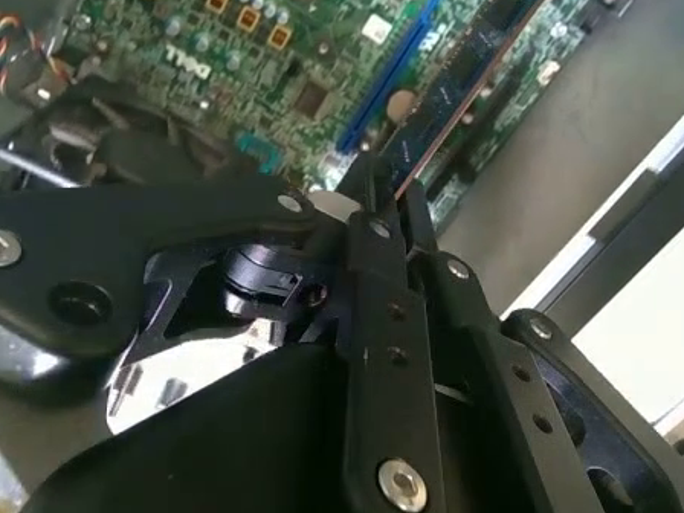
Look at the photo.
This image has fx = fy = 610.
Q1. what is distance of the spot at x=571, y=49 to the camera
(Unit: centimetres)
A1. 32.2

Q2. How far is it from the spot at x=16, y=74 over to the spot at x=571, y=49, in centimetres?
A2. 28.6

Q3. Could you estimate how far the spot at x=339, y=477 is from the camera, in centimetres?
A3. 6.4

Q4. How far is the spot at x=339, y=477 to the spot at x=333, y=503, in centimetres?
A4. 0.3

